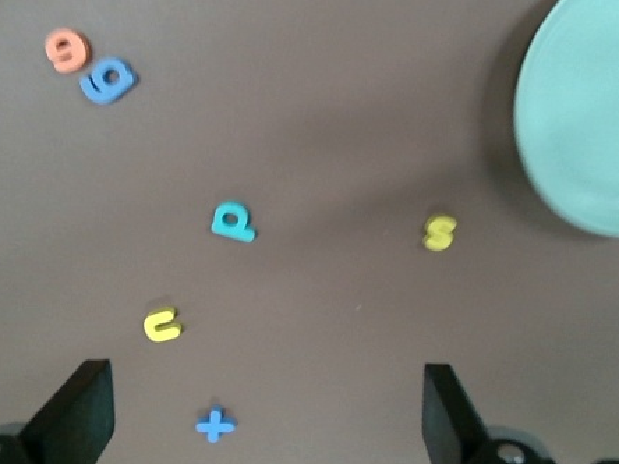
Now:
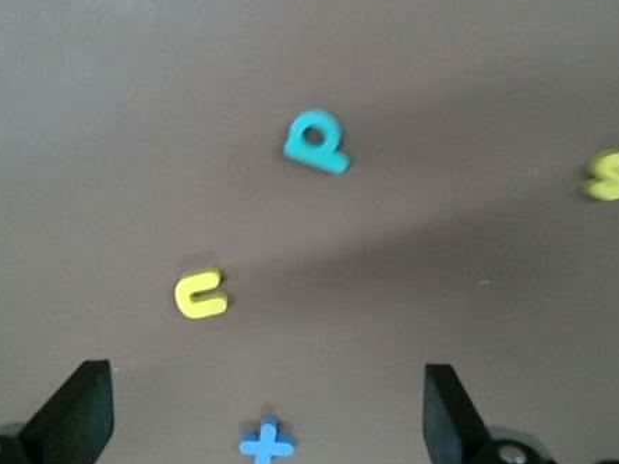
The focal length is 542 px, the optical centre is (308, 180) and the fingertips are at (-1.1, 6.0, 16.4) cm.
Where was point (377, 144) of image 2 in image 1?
[273, 221]
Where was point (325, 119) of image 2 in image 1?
[237, 207]
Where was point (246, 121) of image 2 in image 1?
[184, 211]
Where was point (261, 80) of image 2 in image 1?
[192, 184]
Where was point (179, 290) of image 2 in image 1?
[146, 323]
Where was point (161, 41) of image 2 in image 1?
[123, 162]
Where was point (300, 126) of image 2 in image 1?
[220, 212]
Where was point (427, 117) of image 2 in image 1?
[307, 202]
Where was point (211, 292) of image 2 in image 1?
[169, 323]
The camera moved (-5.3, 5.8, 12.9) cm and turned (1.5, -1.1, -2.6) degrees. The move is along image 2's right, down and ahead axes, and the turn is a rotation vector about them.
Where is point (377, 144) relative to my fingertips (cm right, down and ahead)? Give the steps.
Same point in image 1: (273, 221)
Lens distortion: small
With the camera's turn undone = (273, 221) rotated by (-1.5, 1.1, 2.6) degrees = (281, 234)
Parallax in x = 281 − 377 = -96 px
Pixels from centre = 281 − 308 = -27 px
Depth = (focal length × move right − pixels from centre × move ahead) / parallax = (542 × (-5.3) − (-27) × 12.9) / (-96) = (-2872.6 − (-348.3)) / (-96) = -2524.3 / (-96) = 26.3 cm
Right of the camera = (x − centre x) × depth / focal length = (377 − 308) × 26.3 / 542 = 3.3 cm
Down from the camera = (y − centre y) × depth / focal length = (144 − 180) × 26.3 / 542 = -1.7 cm
From the fingertips = (right, down, depth) − fingertips = (3.3, -1.7, 26.3) − (-1.1, 6.0, 16.4) = (4.4, -7.7, 9.9) cm
Between the fingers? no
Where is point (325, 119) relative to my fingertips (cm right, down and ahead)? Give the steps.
Same point in image 1: (237, 207)
Lens distortion: small
With the camera's turn undone = (237, 207) rotated by (-1.5, 1.1, 2.6) degrees = (246, 218)
Parallax in y = 218 − 119 = 99 px
Pixels from centre = 218 − 180 = 38 px
Depth = (focal length × move down − pixels from centre × move ahead) / parallax = (542 × 5.8 − 38 × 12.9) / 99 = (3143.6 − 490.2) / 99 = 2653.4 / 99 = 26.8 cm
Right of the camera = (x − centre x) × depth / focal length = (325 − 308) × 26.8 / 542 = 0.8 cm
Down from the camera = (y − centre y) × depth / focal length = (119 − 180) × 26.8 / 542 = -3.0 cm
From the fingertips = (right, down, depth) − fingertips = (0.8, -3.0, 26.8) − (-1.1, 6.0, 16.4) = (1.9, -9.0, 10.4) cm
Between the fingers? no
